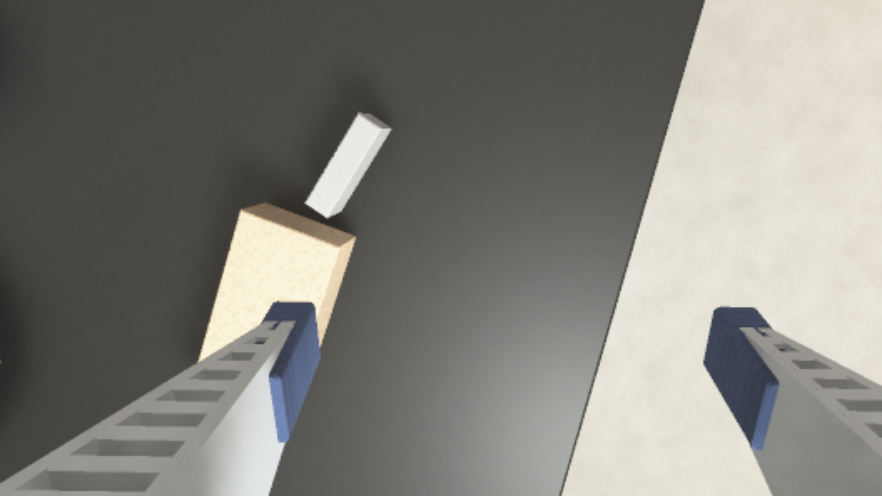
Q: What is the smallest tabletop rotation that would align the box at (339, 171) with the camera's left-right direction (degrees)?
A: 57
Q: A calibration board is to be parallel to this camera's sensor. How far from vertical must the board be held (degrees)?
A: 77
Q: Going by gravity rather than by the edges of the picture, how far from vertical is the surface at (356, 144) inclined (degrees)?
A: 89
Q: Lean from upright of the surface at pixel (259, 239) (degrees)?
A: 90
